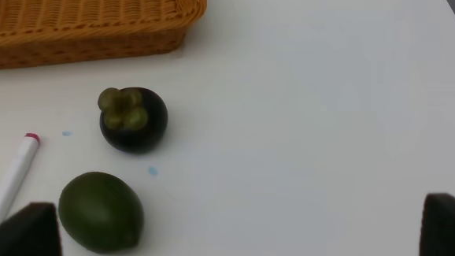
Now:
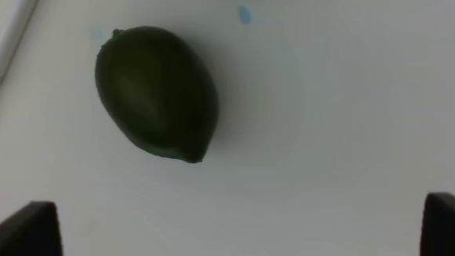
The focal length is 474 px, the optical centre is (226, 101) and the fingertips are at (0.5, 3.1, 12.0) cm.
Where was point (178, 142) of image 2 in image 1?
[121, 233]
